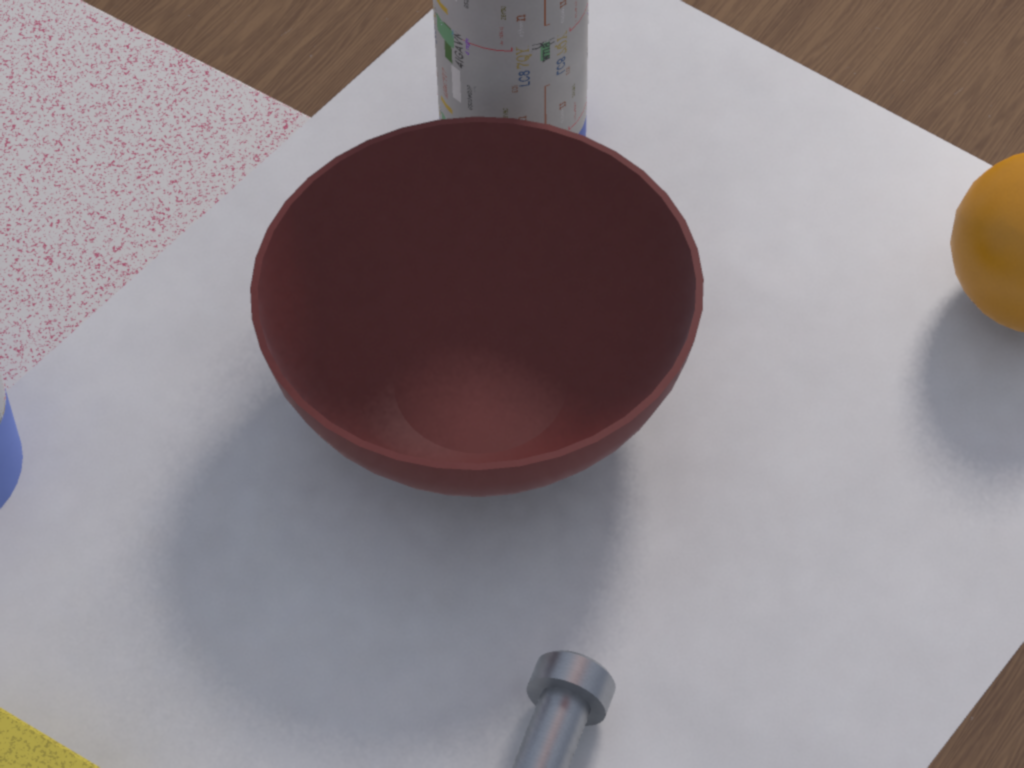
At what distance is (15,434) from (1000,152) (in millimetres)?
1241

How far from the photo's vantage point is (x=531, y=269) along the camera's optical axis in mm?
1059

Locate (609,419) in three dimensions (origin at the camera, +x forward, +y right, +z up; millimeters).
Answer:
(1010, 39, -14)

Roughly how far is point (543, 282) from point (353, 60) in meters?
1.123

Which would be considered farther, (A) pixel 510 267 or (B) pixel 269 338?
(A) pixel 510 267

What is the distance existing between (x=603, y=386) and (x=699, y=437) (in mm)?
44

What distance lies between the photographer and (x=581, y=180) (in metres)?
1.040

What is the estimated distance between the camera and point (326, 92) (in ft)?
6.972

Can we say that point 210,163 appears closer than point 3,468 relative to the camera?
No

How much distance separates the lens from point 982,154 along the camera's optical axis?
2.074 meters

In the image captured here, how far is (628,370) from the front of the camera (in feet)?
3.355

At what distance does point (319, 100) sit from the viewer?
6.954 ft

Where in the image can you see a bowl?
(477, 303)

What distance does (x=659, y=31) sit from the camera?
116.0 centimetres

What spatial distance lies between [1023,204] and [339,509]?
11.72 inches

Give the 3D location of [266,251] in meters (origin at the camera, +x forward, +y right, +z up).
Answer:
(0.997, -0.097, 0.052)

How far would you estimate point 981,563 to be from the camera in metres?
0.985
